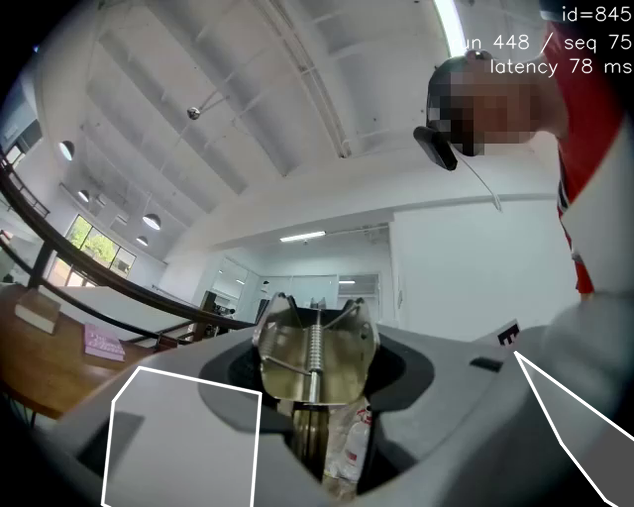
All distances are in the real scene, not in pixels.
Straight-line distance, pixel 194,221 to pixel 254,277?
Looks like 3.01 m.

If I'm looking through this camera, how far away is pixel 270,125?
Around 2.01 m.

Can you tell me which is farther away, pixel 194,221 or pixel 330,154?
Pixel 194,221 is further.

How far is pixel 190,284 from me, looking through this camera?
Its depth is about 2.96 m.

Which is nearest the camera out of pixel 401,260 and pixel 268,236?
Pixel 401,260 is closest.

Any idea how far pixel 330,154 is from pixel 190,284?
Somewhere around 4.22 m.

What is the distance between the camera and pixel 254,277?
Roughly 4.48 m from the viewpoint.

